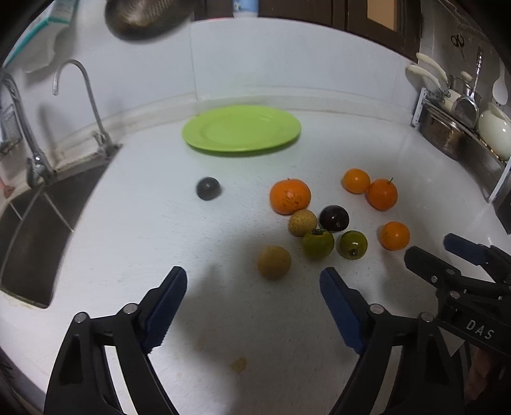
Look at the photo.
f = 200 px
the small round tan-brown fruit at pixel column 274, row 260 span across: 27 mm
the orange at pixel column 290, row 195 span across: 41 mm
